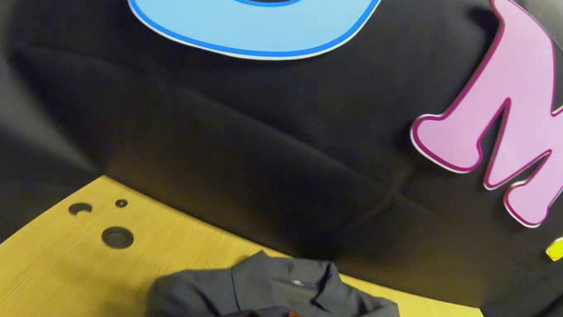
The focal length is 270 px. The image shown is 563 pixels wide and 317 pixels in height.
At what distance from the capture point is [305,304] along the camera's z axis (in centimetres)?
36.8

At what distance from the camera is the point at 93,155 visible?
0.409m

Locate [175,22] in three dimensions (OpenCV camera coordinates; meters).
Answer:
(-0.120, -0.187, 0.256)

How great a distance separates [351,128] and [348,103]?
36 mm

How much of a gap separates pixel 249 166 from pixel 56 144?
40.9 centimetres

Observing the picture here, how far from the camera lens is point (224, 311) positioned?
298 millimetres

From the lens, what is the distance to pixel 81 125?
36.5 centimetres

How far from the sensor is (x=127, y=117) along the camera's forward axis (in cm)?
34.5

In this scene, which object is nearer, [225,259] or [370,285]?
[225,259]

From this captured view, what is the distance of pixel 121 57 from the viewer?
290 mm

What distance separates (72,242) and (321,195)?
399 millimetres

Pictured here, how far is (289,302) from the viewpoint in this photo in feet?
1.193

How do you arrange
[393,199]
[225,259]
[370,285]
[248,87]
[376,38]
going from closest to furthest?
[376,38]
[248,87]
[393,199]
[225,259]
[370,285]

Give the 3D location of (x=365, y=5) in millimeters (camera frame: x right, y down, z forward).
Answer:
(89, -191, 230)

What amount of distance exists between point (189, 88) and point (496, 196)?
464mm

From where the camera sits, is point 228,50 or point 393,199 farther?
point 393,199

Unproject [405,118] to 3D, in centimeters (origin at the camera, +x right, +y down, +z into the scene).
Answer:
(14.4, -5.7, 28.4)

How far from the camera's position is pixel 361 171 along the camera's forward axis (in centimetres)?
32.9

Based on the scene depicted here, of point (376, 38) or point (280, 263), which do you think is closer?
point (376, 38)

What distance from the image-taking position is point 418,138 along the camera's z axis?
11.29 inches

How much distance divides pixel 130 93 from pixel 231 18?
18.3 cm

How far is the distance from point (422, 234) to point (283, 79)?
1.113 ft

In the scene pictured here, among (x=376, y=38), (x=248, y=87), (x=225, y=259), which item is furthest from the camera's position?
(x=225, y=259)
